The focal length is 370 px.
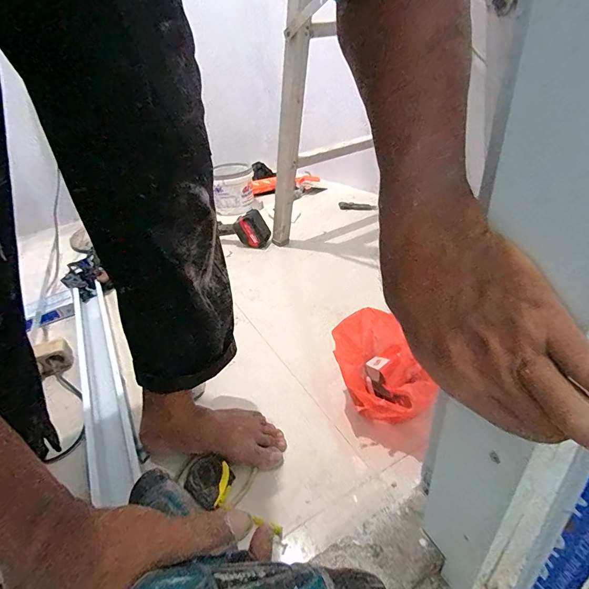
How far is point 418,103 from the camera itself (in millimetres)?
245

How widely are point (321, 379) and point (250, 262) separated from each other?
23.19 inches

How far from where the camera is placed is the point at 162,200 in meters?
0.444

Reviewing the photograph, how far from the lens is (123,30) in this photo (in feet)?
1.223

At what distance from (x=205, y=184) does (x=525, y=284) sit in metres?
0.365

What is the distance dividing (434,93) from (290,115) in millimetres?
859

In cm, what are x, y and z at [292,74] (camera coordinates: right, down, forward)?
(-0.6, -56.5, 95.3)

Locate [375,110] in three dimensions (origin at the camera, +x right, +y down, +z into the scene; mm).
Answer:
(57, -130, 262)

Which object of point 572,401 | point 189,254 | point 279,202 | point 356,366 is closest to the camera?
point 572,401

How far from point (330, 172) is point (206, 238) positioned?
141.7 cm

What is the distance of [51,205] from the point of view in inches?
50.80

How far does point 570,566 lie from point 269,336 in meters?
0.685

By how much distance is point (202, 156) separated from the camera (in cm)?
44.5

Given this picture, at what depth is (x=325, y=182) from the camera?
177.7cm

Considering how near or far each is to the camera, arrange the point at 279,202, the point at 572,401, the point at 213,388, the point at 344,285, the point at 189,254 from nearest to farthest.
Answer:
1. the point at 572,401
2. the point at 189,254
3. the point at 213,388
4. the point at 344,285
5. the point at 279,202

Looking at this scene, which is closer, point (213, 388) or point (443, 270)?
point (443, 270)

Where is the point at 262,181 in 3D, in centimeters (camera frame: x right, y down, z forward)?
(-15.1, -52.8, 173.8)

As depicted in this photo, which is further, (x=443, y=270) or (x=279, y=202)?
(x=279, y=202)

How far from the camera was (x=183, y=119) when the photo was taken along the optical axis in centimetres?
42.3

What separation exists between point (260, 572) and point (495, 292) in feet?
0.732

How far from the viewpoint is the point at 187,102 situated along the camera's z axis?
1.389 ft

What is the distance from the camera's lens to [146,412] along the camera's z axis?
24.46 inches
